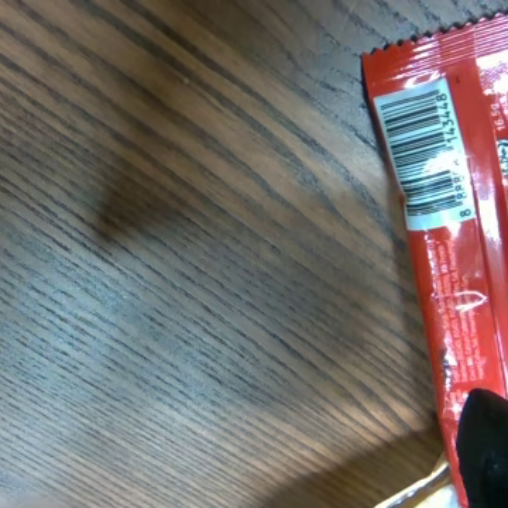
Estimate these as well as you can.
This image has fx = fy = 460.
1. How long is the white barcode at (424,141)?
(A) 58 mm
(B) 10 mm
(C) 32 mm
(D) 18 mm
(C)
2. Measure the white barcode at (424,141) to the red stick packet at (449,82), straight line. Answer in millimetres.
13 mm.
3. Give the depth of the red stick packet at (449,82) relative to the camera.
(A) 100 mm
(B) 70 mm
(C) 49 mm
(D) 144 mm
(A)
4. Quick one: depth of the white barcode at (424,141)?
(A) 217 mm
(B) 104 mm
(B)
